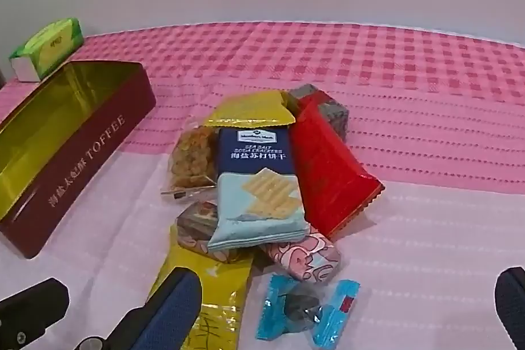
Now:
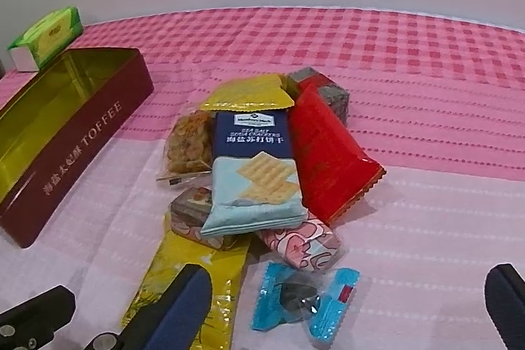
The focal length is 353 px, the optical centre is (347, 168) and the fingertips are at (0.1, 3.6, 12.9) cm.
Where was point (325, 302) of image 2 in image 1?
[327, 312]
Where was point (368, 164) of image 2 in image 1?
[367, 180]
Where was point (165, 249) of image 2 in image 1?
[171, 261]
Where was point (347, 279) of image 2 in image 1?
[348, 290]
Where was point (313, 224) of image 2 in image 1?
[315, 238]
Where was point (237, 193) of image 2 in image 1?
[242, 208]
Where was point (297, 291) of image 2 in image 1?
[301, 302]
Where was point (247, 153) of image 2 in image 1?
[251, 169]
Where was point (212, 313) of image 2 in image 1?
[217, 323]
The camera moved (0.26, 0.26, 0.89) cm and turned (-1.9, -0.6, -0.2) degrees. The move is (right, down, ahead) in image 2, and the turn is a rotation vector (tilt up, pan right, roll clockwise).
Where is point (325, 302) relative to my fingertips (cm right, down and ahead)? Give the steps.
In image 1: (327, 312)
Lens distortion: small
Without the rotation = (327, 312) rotated by (1.9, 0.6, 0.2) degrees = (330, 298)
Disparity in x = 330 - 325 = 5 px, too small to triangulate
Depth by eye ≈ 17.6 cm
Right of the camera ≈ -1.2 cm
Down from the camera ≈ 7.0 cm
Offset = (right, down, depth) - fingertips = (-1.2, 7.0, 17.6) - (0.1, 3.6, 12.9) = (-1.3, 3.4, 4.7) cm
Between the fingers? no
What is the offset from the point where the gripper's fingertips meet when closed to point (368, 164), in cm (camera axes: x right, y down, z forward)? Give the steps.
In image 1: (367, 180)
Lens distortion: small
Without the rotation = (367, 180) rotated by (1.9, 0.6, 0.2) degrees = (371, 168)
Disparity in y = 168 - 164 = 4 px, too small to triangulate
Depth by eye ≈ 21.7 cm
Right of the camera = (x - centre x) × depth / focal length = (368 - 347) × 21.7 / 353 = 1.3 cm
Down from the camera = (y - centre y) × depth / focal length = (164 - 168) × 21.7 / 353 = -0.2 cm
Offset = (right, down, depth) - fingertips = (1.3, -0.2, 21.7) - (0.1, 3.6, 12.9) = (1.2, -3.8, 8.8) cm
Between the fingers? no
